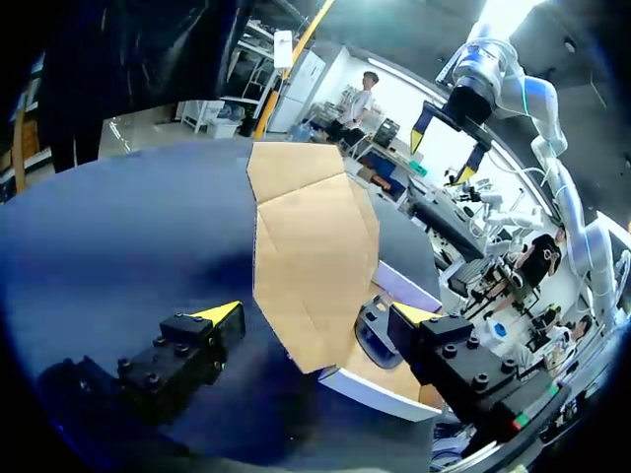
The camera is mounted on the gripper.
front-most of the spot at (331, 104), the spot at (168, 225) = spot at (168, 225)
Euclidean distance the spot at (440, 122) to the spot at (210, 271) (centimetres) = 506.9
depth at the spot at (210, 271) (centimetres) = 20.2
the spot at (238, 273)/the spot at (440, 122) closer to camera = spot at (238, 273)
the spot at (325, 408) to the spot at (152, 310) dist (centimetres) = 18.1
est. distance the spot at (238, 273) to the spot at (168, 225) (centimetres) = 11.4
lens-to-spot at (152, 310) distance (centimetres) = 13.4
